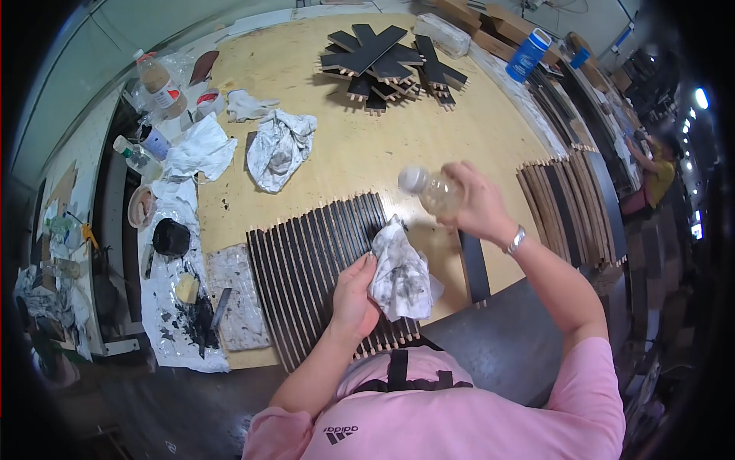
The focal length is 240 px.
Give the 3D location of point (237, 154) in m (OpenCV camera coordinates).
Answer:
(-0.328, -0.178, 0.523)

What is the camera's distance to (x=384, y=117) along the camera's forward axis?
57.9cm

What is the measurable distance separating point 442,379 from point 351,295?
244mm

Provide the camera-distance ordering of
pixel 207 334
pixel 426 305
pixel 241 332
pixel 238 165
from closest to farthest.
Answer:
pixel 426 305
pixel 241 332
pixel 207 334
pixel 238 165

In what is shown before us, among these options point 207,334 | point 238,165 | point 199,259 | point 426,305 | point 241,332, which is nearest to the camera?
point 426,305

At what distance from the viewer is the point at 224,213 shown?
1.571 ft

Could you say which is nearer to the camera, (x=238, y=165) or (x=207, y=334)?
(x=207, y=334)

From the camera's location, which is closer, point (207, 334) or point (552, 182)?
point (207, 334)

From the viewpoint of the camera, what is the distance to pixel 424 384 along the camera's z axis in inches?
12.72

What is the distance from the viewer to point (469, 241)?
507 mm

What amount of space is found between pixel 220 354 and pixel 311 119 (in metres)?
0.599

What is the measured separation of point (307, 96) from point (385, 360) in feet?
2.181

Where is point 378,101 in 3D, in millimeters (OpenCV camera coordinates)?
(32, -323, 562)

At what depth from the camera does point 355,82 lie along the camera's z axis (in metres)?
0.527

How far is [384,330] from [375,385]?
0.106 m

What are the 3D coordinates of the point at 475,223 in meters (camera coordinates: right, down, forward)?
(0.147, -0.001, 0.293)

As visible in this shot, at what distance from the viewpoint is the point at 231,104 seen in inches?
20.92

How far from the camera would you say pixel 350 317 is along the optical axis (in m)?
0.296

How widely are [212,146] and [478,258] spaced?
28.03 inches

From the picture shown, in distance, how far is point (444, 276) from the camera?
49.3 centimetres

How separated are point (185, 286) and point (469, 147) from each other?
804 millimetres

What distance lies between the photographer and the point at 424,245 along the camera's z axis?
510 millimetres
